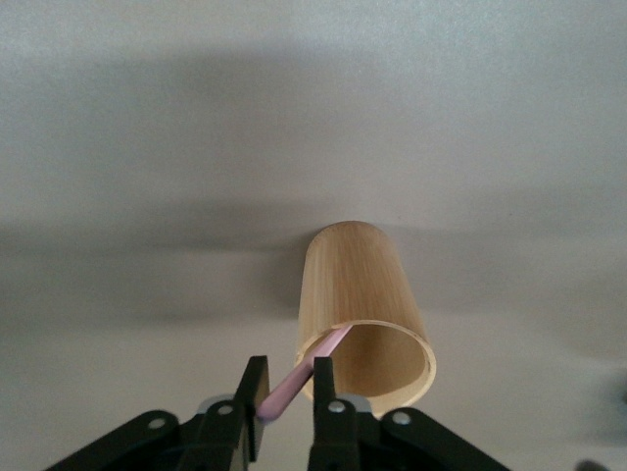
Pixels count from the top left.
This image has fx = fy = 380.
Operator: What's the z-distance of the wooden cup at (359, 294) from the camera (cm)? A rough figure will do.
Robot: 22 centimetres.
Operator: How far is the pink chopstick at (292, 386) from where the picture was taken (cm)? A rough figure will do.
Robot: Looks like 15 centimetres.
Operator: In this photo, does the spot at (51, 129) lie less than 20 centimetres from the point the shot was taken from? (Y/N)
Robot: N.
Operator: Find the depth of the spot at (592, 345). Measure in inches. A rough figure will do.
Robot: About 14 inches from the camera.
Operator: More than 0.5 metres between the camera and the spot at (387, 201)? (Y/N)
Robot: N.
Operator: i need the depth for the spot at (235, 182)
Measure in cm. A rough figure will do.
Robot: I'd say 30 centimetres.
